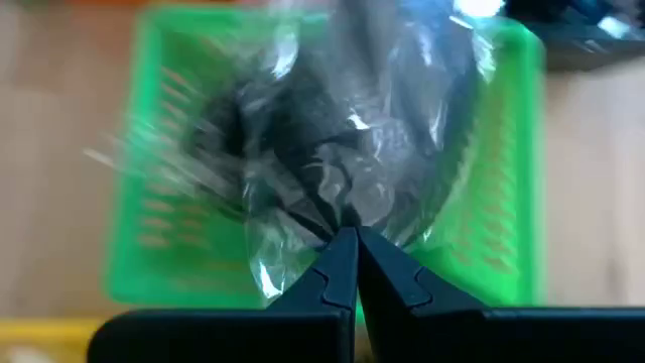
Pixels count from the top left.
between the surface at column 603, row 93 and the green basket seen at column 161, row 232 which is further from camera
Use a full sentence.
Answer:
As for the surface at column 603, row 93 and the green basket seen at column 161, row 232, the farther away is the surface at column 603, row 93.
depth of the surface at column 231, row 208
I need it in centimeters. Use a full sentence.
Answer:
The surface at column 231, row 208 appears at a camera distance of 12.6 cm.
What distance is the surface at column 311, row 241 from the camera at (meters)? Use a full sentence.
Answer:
The estimated depth of the surface at column 311, row 241 from the camera is 0.114 m.
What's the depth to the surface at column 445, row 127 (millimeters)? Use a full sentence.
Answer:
Relative to the camera, the surface at column 445, row 127 sits at a depth of 124 mm.
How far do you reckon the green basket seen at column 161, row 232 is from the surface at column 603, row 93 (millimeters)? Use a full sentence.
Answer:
From the green basket seen at column 161, row 232 to the surface at column 603, row 93 it is 234 mm.
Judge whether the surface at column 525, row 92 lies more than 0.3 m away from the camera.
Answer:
no
